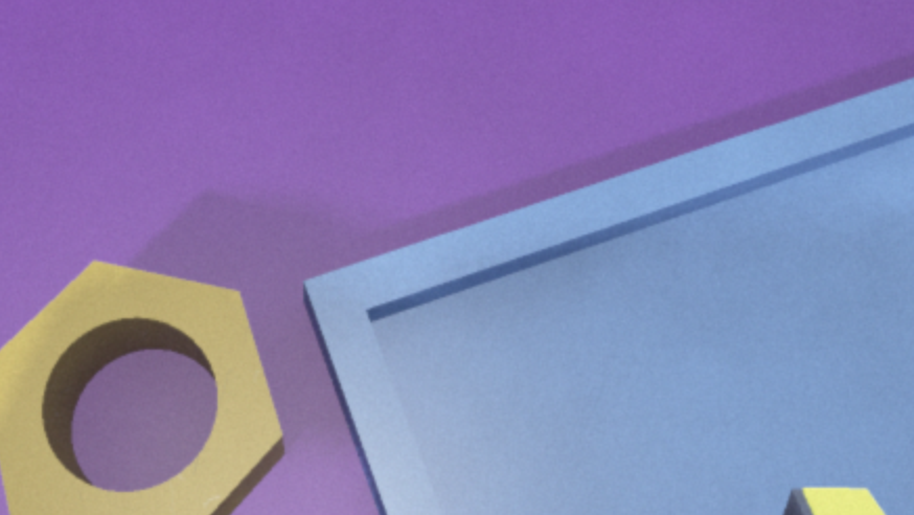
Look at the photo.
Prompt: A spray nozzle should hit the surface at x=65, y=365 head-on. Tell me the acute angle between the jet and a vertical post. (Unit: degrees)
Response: 89 deg.

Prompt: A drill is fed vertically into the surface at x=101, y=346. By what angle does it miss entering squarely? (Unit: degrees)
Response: 90 deg.

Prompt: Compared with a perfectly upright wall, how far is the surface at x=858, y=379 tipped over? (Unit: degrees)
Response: 90 deg.

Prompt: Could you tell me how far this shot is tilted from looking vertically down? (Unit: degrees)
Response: 20 deg.

